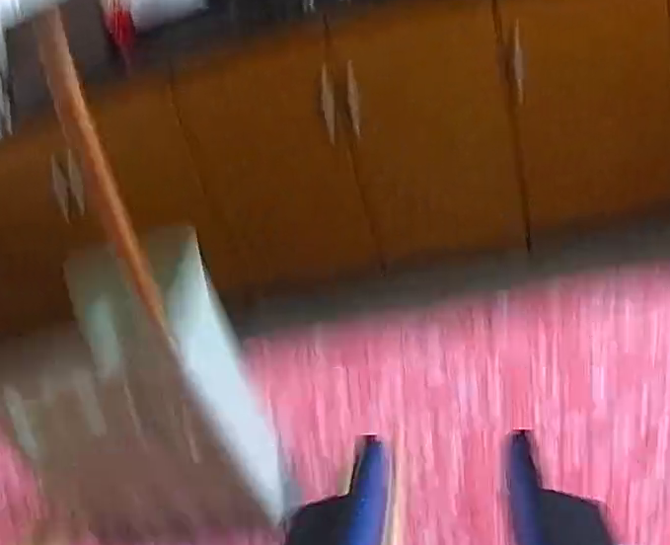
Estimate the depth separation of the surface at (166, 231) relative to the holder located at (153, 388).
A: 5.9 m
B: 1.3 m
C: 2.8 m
B
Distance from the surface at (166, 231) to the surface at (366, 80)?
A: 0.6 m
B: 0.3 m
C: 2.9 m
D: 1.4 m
A
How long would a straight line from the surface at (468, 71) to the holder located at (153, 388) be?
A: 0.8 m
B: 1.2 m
B
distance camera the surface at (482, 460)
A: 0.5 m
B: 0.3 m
B
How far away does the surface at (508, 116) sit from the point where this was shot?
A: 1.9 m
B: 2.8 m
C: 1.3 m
C
